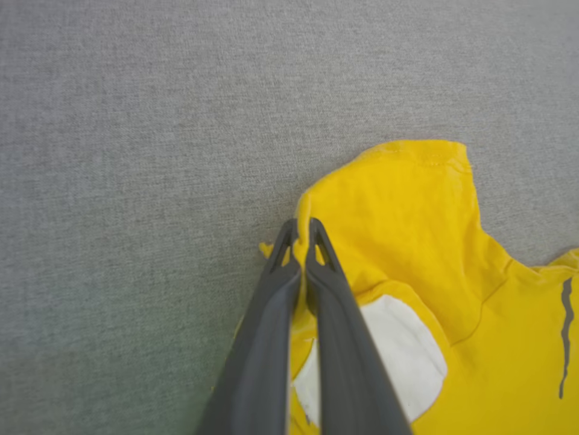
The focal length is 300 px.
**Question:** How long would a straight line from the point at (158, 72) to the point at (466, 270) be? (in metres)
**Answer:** 0.180 metres.

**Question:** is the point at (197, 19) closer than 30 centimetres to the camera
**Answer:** Yes.

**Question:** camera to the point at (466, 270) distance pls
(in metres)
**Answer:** 0.150 metres.

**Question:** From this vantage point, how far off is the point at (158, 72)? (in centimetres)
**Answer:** 13.4 centimetres.

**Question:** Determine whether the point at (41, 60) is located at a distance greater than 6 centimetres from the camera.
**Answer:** Yes.

